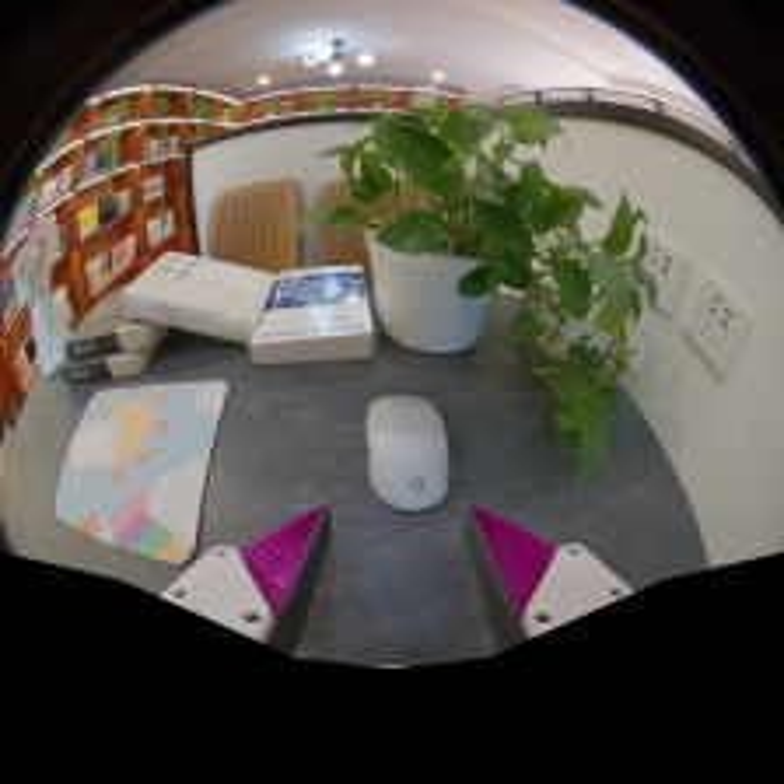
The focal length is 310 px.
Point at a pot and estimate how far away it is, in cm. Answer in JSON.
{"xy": [432, 299], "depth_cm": 30.0}
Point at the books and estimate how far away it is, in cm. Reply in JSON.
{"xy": [316, 316], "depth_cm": 35.0}
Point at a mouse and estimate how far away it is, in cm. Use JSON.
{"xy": [407, 449], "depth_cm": 21.8}
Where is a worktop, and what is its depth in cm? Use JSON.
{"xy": [299, 474], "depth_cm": 23.4}
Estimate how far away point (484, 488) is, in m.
0.23
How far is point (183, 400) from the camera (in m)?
0.28
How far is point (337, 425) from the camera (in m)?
0.27
